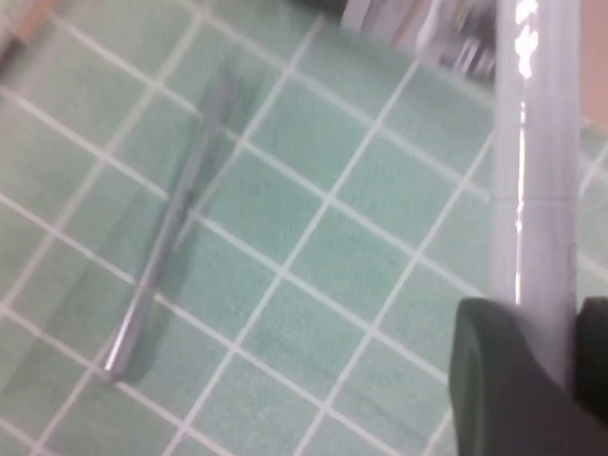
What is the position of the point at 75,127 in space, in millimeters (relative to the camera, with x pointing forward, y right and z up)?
(284, -103, 45)

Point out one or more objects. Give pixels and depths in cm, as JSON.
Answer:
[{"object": "pen", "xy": [530, 169], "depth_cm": 11.2}]

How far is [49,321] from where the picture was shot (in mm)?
274

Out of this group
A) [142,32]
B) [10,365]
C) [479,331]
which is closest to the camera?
[479,331]

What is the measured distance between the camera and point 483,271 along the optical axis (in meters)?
0.29

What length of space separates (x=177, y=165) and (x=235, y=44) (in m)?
0.06

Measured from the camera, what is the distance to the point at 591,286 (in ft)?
0.96

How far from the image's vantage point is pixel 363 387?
0.28 m

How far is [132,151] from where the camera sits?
0.28 meters

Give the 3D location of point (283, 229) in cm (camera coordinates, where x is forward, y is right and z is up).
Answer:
(28.6, -1.0, 0.0)

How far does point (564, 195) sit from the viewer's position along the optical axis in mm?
112

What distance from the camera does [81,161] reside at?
282mm

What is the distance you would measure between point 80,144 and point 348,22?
0.13m

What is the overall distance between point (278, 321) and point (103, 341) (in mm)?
77

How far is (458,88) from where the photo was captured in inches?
11.75

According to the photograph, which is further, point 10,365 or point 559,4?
point 10,365

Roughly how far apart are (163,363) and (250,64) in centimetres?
14.2

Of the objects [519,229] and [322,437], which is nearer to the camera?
[519,229]
